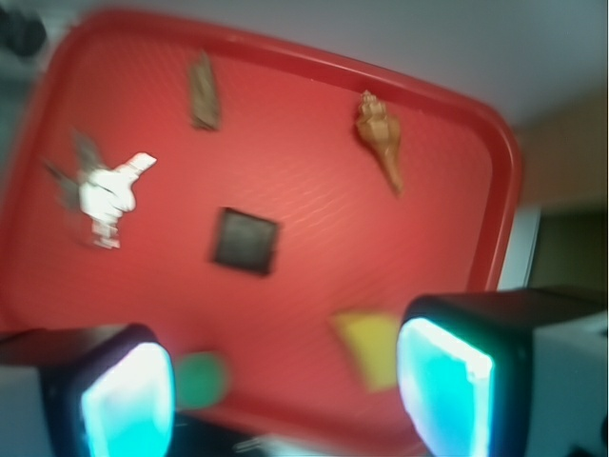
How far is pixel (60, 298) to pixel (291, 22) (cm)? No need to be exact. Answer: About 29 cm
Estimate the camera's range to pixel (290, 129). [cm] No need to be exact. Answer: About 26 cm
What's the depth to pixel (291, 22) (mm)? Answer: About 238 mm
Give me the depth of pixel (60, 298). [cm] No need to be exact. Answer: About 25 cm
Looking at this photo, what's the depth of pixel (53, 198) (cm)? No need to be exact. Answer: About 25 cm
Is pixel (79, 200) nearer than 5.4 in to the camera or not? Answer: Nope
